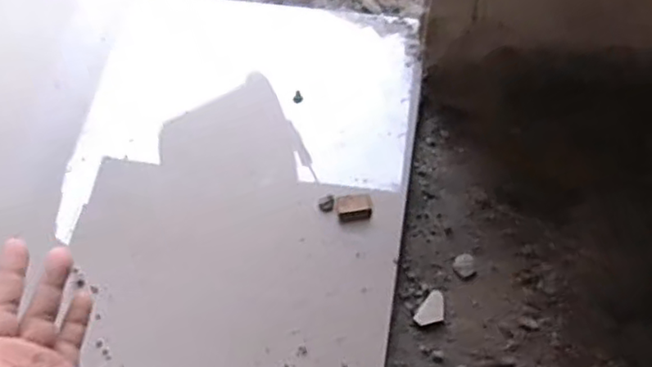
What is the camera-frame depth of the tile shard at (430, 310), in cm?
66.9
